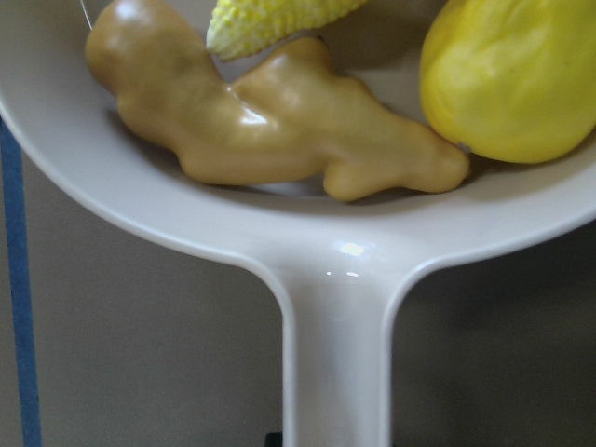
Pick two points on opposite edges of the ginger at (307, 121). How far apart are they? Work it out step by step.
True size ≈ 12.7 cm
Opposite edges: (89, 68), (468, 161)
Size in pixels = sqrt((468 - 89)^2 + (161 - 68)^2) = 390 px
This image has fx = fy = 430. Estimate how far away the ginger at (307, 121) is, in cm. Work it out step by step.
Depth = focal length * true size / size in pixels = 430 * 12.7 / 390 = 14.0 cm
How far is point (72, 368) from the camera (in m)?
0.20
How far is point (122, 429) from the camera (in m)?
0.21
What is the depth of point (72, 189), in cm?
11.8
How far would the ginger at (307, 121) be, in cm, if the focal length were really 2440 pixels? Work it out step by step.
Depth = focal length * true size / size in pixels = 2440 * 12.7 / 390 = 79.5 cm
